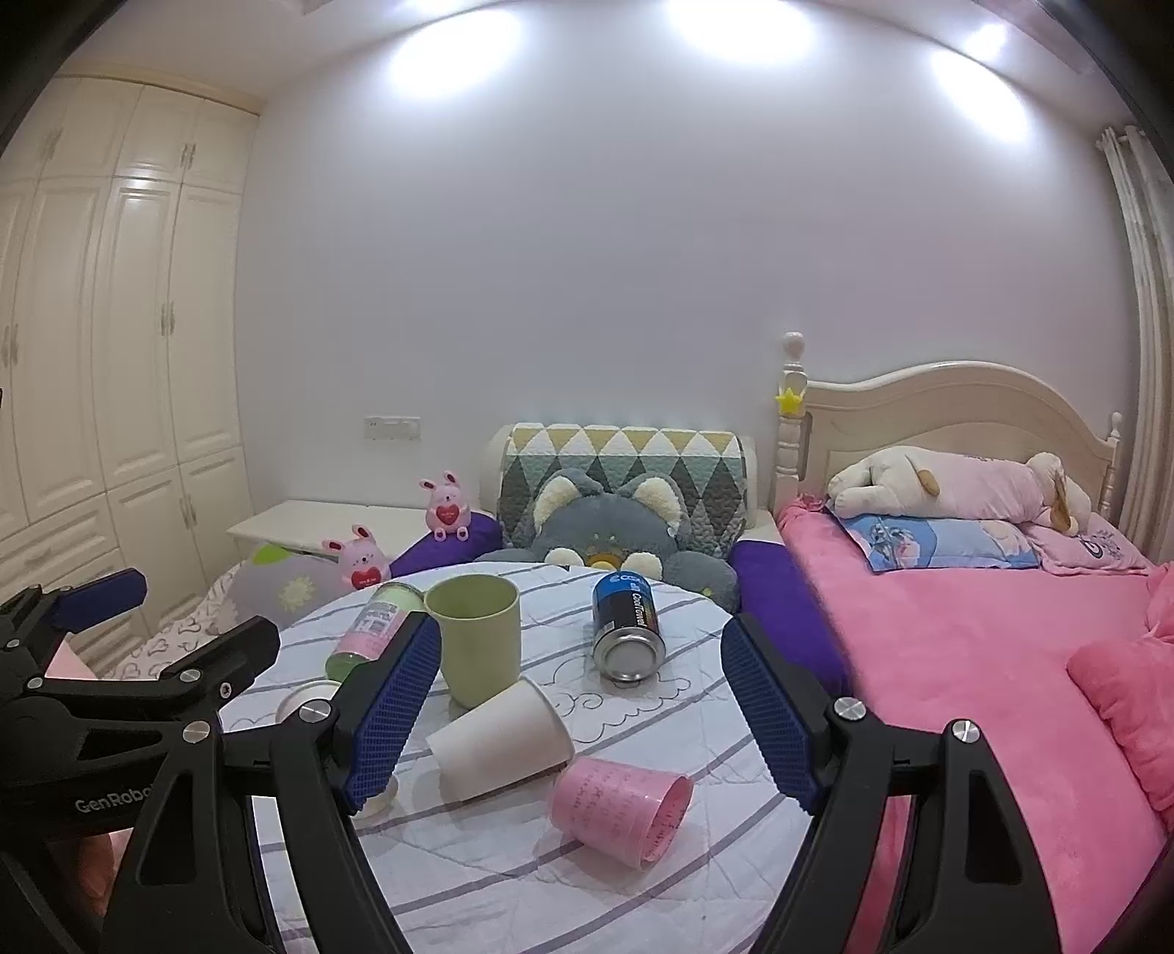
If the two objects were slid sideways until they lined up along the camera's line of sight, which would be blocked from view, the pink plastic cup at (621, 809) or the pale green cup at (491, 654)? the pale green cup
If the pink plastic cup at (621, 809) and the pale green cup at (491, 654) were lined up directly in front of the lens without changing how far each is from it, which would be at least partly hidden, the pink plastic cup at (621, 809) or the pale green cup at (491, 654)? the pale green cup
